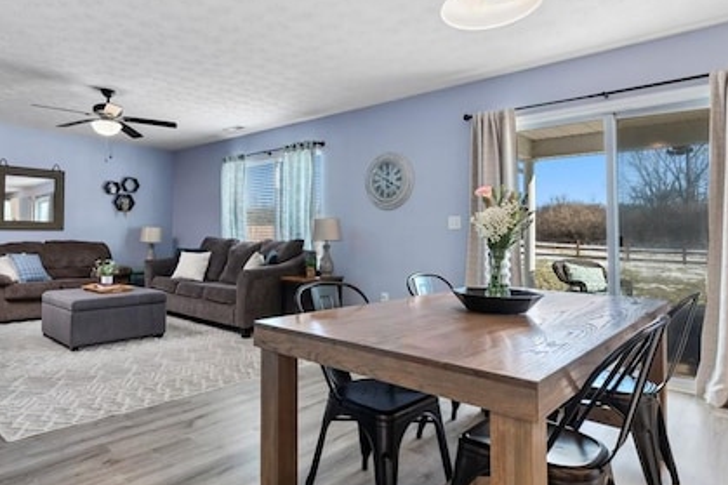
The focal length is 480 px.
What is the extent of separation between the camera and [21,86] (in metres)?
4.30

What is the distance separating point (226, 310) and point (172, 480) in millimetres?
3064

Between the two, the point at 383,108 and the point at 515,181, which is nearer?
the point at 515,181

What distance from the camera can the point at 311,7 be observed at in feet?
9.76

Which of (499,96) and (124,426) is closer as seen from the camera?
(124,426)

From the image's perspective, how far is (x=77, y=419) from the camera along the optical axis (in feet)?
8.39

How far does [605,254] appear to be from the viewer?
390 centimetres

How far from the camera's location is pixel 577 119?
13.1 ft

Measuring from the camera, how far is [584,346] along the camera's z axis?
4.61 feet

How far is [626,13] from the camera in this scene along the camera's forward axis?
321 cm

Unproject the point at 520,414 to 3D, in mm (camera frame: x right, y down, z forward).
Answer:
(326, 367, 1057)

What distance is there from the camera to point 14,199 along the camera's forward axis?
603 cm

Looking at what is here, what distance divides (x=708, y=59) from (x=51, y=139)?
284 inches

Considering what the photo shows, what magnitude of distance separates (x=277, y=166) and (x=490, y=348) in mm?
5214

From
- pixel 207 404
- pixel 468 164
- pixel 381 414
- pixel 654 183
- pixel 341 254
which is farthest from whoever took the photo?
pixel 341 254

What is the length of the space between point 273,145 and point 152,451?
4615 millimetres

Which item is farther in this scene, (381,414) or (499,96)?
(499,96)

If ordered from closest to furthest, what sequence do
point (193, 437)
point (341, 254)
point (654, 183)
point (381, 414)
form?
point (381, 414)
point (193, 437)
point (654, 183)
point (341, 254)

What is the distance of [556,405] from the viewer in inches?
45.1

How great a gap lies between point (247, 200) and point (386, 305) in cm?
480

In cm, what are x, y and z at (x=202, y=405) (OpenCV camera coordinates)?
(-100, 101, 287)

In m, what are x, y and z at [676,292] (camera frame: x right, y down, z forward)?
(2.23, 0.37, 3.70)

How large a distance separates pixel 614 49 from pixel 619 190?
104 centimetres
